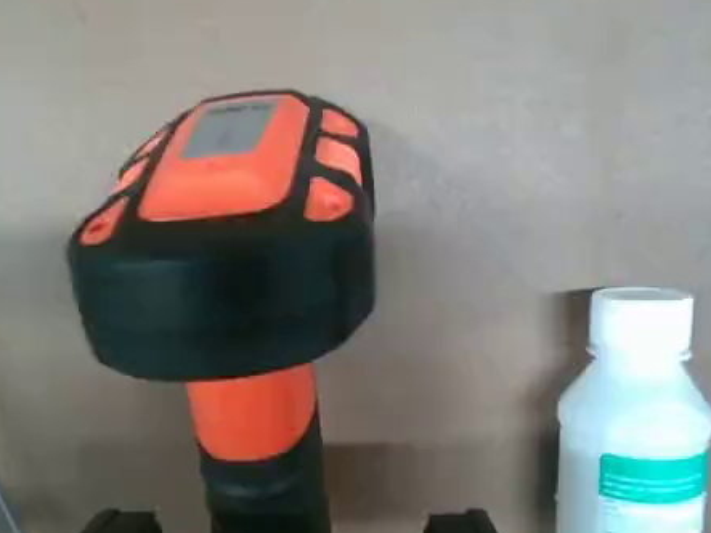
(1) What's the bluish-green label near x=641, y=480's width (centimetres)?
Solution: Something like 1.4 centimetres.
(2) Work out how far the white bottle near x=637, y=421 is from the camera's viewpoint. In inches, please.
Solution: Roughly 7.2 inches.
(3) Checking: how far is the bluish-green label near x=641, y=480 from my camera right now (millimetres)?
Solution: Approximately 182 millimetres.
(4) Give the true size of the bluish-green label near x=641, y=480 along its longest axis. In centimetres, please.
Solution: Somewhere around 3.1 centimetres.
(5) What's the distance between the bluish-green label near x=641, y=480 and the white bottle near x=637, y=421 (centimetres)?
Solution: It comes to 1.8 centimetres.
